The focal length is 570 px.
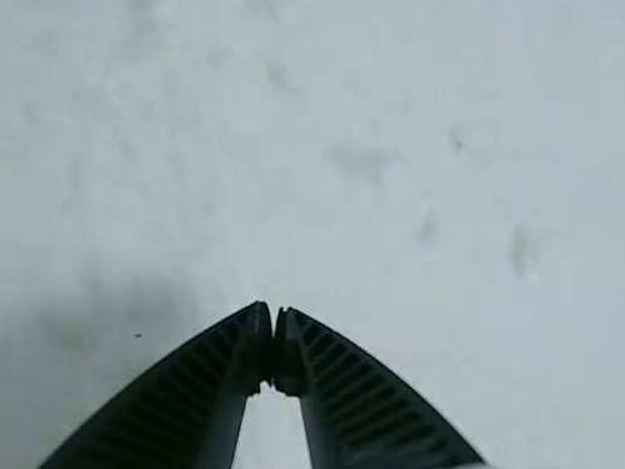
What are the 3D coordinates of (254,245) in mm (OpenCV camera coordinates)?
(-14, 3, 138)

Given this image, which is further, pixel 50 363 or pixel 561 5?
pixel 561 5

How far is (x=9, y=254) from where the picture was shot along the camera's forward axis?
0.119m

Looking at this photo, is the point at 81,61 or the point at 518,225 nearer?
the point at 81,61

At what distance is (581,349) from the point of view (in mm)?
168

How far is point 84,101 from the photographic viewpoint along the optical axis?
0.425 ft

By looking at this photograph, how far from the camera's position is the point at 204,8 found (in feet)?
0.469

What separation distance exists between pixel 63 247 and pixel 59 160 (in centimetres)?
1.9

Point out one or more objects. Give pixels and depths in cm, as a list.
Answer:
- table [476,121]: 16.7 cm

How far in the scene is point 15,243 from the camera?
120 millimetres

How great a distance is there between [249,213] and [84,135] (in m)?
0.042

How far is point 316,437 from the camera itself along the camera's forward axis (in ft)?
0.309

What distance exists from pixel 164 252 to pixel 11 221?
3.3cm

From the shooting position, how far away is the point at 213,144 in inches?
5.46

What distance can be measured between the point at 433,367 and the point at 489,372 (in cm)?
1.7

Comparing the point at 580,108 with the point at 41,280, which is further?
the point at 580,108

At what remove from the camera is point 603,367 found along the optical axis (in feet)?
0.557

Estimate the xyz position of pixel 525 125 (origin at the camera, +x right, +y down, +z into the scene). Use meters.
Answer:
(0.064, -0.033, 0.173)
